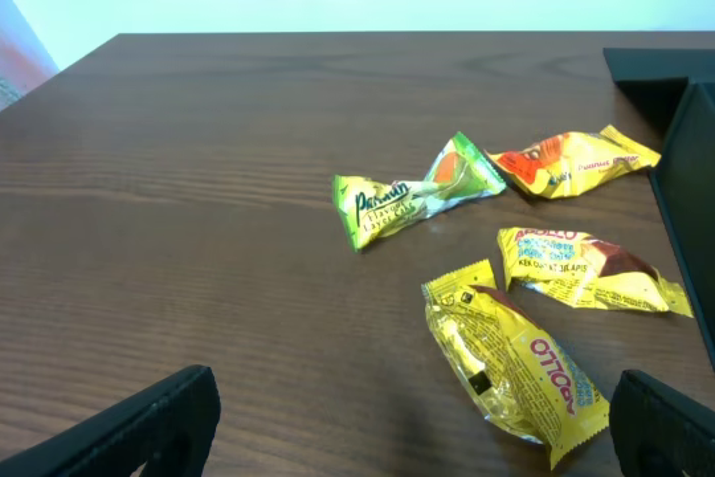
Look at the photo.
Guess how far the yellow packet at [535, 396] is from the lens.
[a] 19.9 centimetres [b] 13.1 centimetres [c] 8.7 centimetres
[a]
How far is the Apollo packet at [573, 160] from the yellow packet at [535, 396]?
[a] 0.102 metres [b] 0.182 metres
[b]
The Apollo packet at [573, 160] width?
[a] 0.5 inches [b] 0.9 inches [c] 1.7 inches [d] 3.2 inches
[c]
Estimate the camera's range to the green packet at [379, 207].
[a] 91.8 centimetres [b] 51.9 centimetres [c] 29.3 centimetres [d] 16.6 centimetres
[c]
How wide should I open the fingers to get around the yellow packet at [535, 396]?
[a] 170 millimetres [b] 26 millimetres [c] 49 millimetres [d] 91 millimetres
[c]
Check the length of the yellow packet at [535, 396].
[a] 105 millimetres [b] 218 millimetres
[a]
